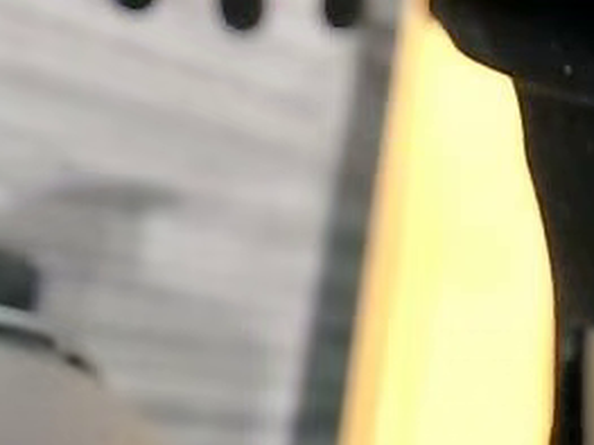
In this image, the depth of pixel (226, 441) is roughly 61 centimeters.
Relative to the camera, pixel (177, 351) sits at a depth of 59 centimeters.
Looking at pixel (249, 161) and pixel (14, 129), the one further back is pixel (249, 161).
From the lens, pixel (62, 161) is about 55 centimeters away.
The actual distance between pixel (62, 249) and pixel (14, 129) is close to 10 centimeters.
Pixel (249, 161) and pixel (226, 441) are 25 centimeters apart.
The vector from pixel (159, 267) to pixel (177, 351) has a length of 7 centimeters.
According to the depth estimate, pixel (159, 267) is 59 centimeters from the camera.
